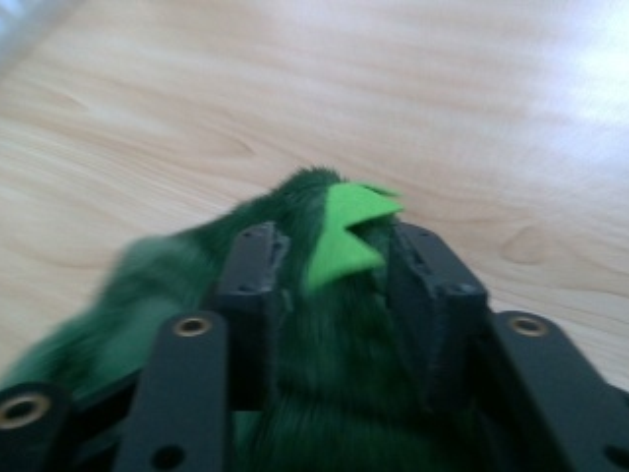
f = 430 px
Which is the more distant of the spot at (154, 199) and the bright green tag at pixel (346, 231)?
spot at (154, 199)
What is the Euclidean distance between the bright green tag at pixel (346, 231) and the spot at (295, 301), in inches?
0.9
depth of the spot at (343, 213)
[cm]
12.0
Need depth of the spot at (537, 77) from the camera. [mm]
171
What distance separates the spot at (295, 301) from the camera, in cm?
11.0
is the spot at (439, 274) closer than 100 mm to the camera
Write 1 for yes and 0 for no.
1
